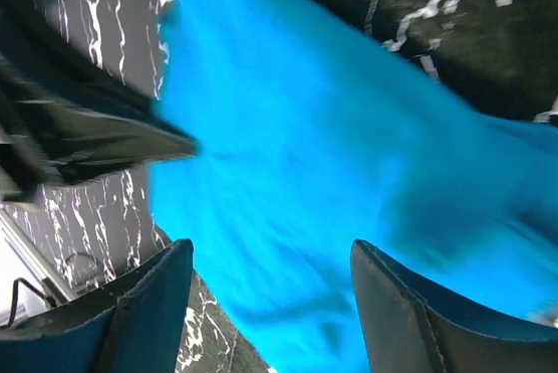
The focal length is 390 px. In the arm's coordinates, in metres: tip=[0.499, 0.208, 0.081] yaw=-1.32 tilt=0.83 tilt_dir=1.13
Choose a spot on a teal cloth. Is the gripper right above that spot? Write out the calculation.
Teal cloth: pixel (334, 146)
Spot straight below the gripper: (342, 205)
Offset right in the picture ≈ -0.005 m
Offset up in the picture ≈ 0.027 m
Picture right, in the arm's axes = (cos(yaw), sin(yaw)) = (cos(-1.32), sin(-1.32)) = (0.248, -0.969)
Picture up, in the arm's axes = (-sin(yaw), cos(yaw)) = (0.969, 0.248)
Move = offset right * picture right + offset up * picture up = -0.005 * (0.248, -0.969) + 0.027 * (0.969, 0.248) = (0.025, 0.012) m
Goal = tip + move = (0.499, 0.208) + (0.025, 0.012) = (0.524, 0.220) m
Distance to move = sqrt(0.025^2 + 0.012^2) = 0.028 m
Lined up (within 0.02 m)? 0.028 >= 0.02, so no
